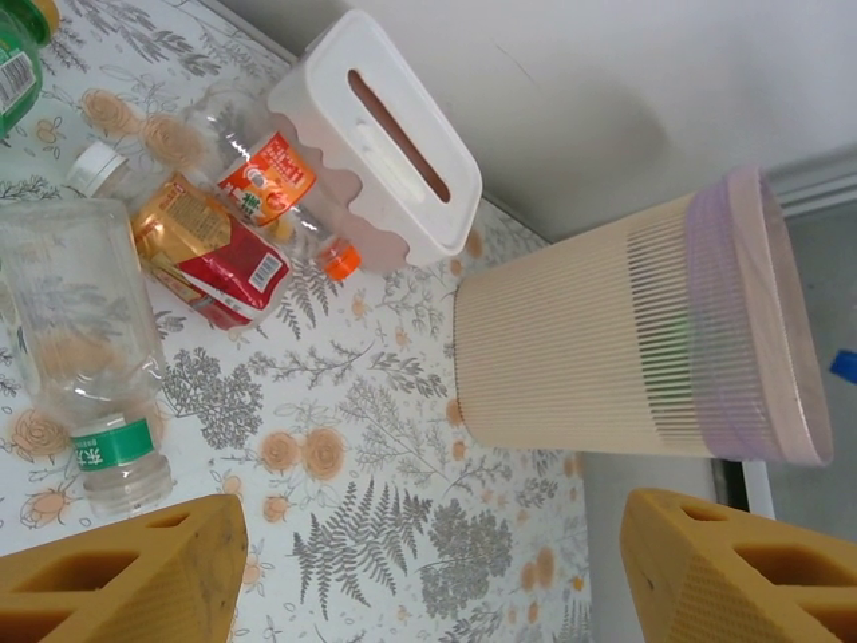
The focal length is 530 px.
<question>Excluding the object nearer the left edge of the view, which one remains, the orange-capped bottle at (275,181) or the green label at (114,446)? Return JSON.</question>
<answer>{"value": "the orange-capped bottle"}</answer>
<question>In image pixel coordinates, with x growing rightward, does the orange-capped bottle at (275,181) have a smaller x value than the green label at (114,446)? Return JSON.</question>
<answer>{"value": "no"}</answer>
